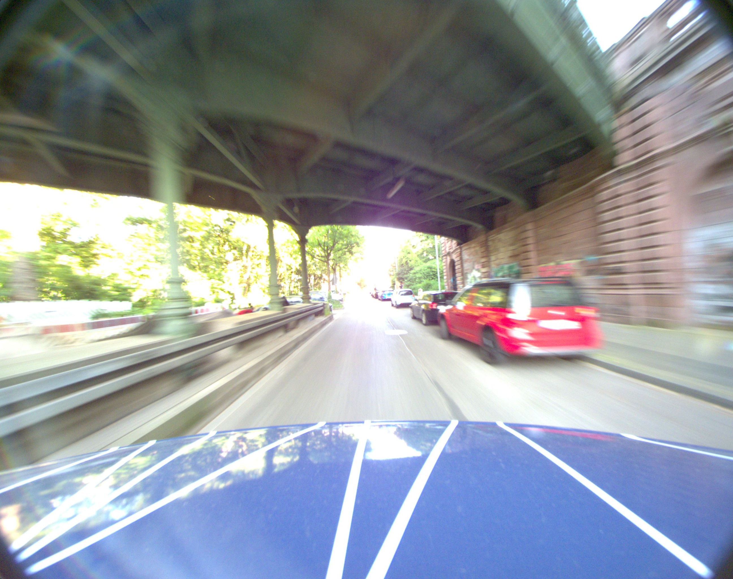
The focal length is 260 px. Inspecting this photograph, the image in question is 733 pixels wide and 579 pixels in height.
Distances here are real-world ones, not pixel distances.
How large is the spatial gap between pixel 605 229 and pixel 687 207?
1.65m

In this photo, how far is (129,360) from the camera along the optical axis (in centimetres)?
281

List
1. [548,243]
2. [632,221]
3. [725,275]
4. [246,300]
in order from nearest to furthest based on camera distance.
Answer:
1. [725,275]
2. [632,221]
3. [548,243]
4. [246,300]

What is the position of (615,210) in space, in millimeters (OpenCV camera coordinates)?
(6951, -2295, 7221)

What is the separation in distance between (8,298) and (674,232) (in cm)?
2343

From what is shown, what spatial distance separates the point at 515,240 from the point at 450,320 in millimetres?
8267

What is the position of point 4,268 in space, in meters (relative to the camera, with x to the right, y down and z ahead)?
(-16.39, -1.07, 11.60)

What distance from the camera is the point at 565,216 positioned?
9.23m

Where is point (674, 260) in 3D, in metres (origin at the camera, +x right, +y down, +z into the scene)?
(7.33, -0.76, 6.15)

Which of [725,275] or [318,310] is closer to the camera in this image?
[725,275]

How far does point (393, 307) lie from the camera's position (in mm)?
22477

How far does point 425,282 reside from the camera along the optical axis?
1299 inches

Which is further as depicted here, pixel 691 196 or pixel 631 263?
pixel 631 263

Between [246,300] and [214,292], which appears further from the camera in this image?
[246,300]

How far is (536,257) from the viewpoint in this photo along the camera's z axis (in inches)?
434

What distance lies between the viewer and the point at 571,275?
9.19 metres

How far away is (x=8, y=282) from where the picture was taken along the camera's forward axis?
37.2 feet

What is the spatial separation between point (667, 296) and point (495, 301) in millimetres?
5039

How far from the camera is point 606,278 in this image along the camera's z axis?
7.75m

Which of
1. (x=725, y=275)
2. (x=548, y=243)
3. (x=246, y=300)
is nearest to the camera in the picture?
(x=725, y=275)

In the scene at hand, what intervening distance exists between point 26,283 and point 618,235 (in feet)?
74.9

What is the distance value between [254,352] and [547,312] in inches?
226

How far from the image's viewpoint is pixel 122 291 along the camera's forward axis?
47.2 ft
